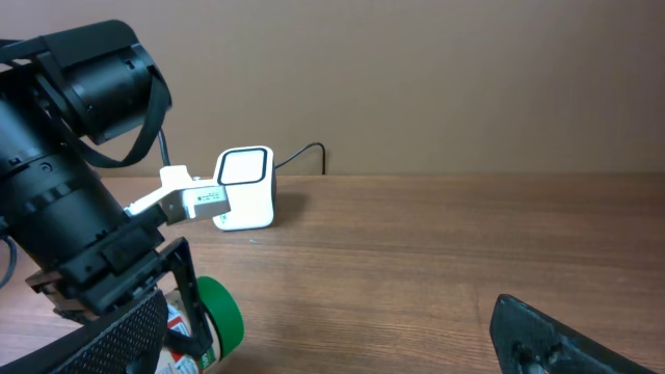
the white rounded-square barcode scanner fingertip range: 44.8 centimetres
